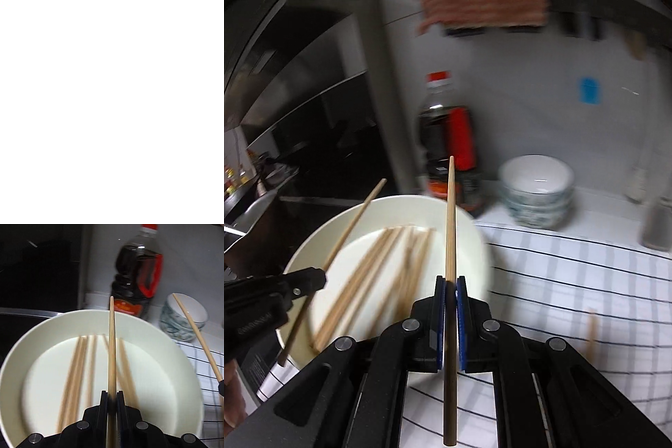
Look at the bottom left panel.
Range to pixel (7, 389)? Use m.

0.164 m

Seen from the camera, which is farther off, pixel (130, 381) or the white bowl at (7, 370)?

Pixel (130, 381)

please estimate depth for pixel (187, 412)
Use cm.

19.1 cm

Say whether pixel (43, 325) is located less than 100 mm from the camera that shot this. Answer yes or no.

No

